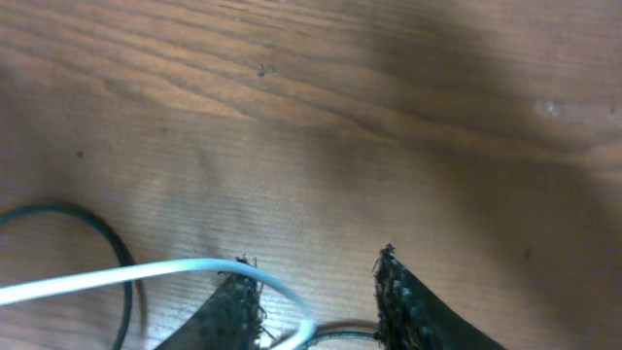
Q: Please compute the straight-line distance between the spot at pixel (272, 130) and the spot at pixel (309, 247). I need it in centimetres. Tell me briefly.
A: 8.3 centimetres
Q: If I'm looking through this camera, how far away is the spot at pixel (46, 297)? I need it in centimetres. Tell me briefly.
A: Roughly 19.9 centimetres from the viewpoint.
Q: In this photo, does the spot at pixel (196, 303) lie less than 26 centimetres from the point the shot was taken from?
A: Yep.
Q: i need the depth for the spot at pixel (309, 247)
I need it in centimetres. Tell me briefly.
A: Approximately 21.0 centimetres.
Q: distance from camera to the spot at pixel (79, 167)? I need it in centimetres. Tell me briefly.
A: About 20.8 centimetres.
